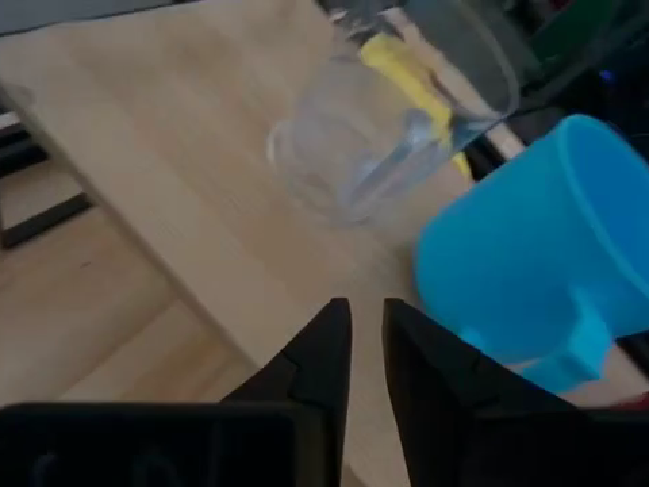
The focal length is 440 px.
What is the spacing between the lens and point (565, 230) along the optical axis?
14.4cm

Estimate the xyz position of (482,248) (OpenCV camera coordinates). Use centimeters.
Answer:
(6.2, 0.2, 17.2)

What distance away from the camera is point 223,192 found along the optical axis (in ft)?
0.60

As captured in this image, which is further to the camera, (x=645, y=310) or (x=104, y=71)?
(x=104, y=71)

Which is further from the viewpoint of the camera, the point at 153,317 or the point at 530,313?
the point at 153,317

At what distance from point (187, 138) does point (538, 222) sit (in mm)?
143

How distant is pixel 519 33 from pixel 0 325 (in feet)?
11.96

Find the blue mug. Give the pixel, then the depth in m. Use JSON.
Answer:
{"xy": [559, 244], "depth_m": 0.146}

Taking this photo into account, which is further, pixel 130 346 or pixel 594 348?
pixel 130 346

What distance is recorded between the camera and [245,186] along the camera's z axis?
19.2 centimetres

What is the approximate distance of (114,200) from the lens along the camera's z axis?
15.8cm

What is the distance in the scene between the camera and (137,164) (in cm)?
17.0

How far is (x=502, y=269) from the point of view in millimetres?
165

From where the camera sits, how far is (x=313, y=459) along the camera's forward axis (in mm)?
46

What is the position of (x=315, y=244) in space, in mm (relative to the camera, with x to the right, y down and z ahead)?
(-4, 0, 197)

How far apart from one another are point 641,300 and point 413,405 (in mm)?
103

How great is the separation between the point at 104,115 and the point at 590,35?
2877 millimetres

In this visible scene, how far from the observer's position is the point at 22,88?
0.16m
